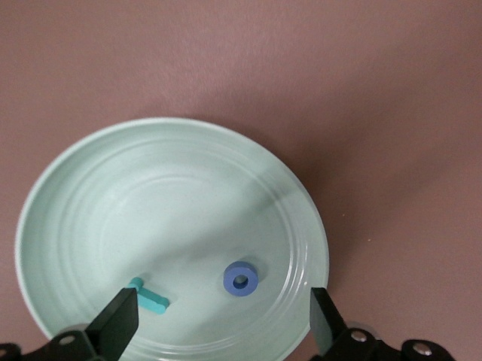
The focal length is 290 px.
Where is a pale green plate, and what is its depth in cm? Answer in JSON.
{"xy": [91, 195], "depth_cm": 19.0}
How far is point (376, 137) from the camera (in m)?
0.19
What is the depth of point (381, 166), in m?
0.20
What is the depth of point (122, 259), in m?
0.20
